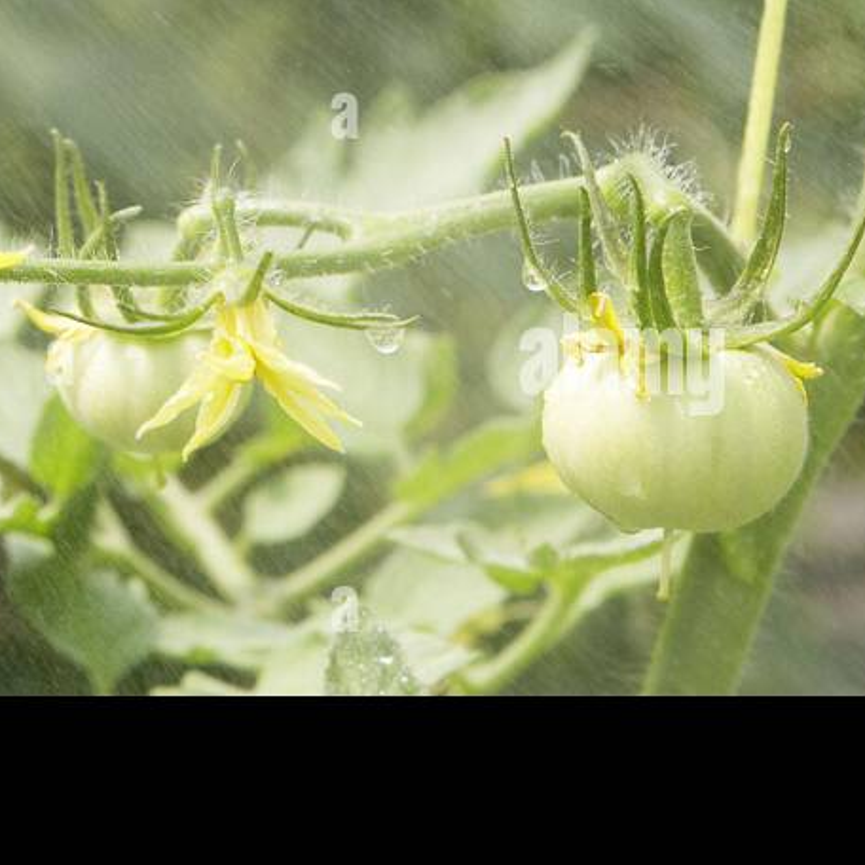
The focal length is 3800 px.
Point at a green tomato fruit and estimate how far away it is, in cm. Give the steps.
Location: (676, 435)
Edges: (541, 427), (805, 444)
Apparent span = sqrt((805 - 541)^2 + (444 - 427)^2) = 265 px
Physical span ≈ 2.7 cm
Depth = focal length * physical span / apparent span = 3800 * 2.7 / 265 = 38.7 cm
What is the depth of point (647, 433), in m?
0.381
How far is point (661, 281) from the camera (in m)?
0.382
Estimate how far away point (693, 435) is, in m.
0.380
